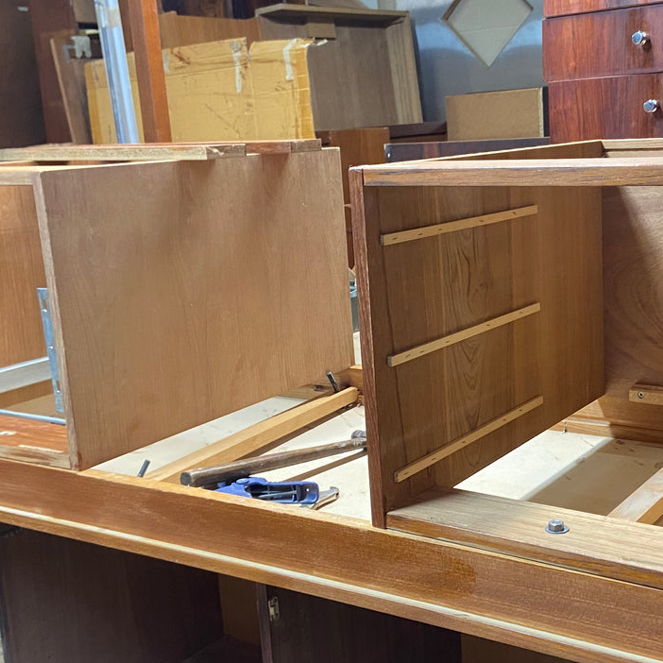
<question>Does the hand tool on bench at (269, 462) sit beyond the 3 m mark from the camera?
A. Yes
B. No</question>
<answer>B. No</answer>
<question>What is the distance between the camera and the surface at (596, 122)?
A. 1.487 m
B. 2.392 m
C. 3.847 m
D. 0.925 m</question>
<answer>B. 2.392 m</answer>
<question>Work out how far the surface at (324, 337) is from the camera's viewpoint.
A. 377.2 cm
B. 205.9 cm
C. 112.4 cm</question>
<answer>B. 205.9 cm</answer>
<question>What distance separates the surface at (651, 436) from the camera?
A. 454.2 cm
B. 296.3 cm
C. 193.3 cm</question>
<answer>C. 193.3 cm</answer>
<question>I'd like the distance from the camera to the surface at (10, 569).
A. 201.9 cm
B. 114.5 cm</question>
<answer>A. 201.9 cm</answer>
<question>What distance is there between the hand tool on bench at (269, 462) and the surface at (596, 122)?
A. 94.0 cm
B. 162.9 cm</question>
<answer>A. 94.0 cm</answer>
